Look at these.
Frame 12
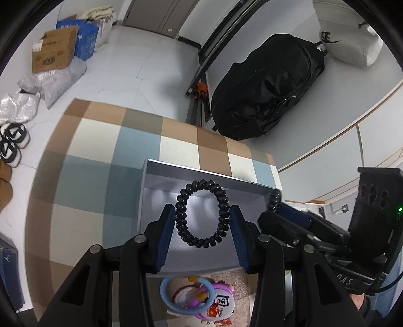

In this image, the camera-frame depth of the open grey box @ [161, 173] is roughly 15.6 cm.
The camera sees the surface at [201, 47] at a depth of 167.2 cm.
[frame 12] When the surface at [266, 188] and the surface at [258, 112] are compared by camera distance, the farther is the surface at [258, 112].
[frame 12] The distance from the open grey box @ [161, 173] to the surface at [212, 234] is 10.4 cm.
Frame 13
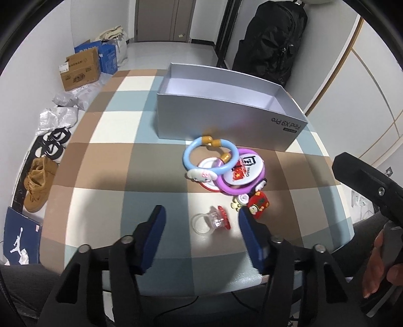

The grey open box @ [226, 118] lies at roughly 16.1 cm from the camera.
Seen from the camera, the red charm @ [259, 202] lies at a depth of 14.0 cm.
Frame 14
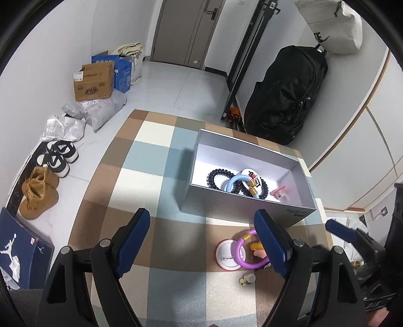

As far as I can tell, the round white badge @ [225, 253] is 16.8 cm from the camera.
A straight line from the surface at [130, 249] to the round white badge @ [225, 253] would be 13.2 cm long.
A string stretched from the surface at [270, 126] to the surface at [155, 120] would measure 41.0 cm.
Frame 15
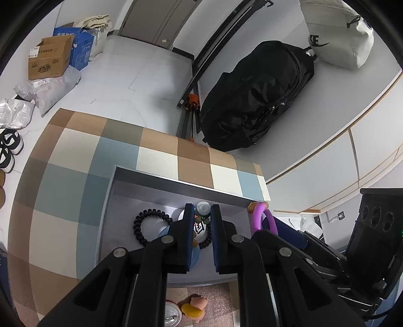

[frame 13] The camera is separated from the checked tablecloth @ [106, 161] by 15.3 cm.
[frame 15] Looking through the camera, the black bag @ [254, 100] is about 38.0 cm away.
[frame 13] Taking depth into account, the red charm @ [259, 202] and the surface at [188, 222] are 7.0 cm apart.
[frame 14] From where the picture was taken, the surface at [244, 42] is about 145.3 cm away.
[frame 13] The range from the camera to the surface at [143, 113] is 20.2 cm.
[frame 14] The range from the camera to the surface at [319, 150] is 40.0 cm.
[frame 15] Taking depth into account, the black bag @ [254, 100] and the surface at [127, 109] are 74.3 cm apart.
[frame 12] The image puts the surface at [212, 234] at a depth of 19.2 cm.
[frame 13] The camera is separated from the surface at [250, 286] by 11.1 cm.
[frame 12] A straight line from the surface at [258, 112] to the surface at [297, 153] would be 17.2 cm long.
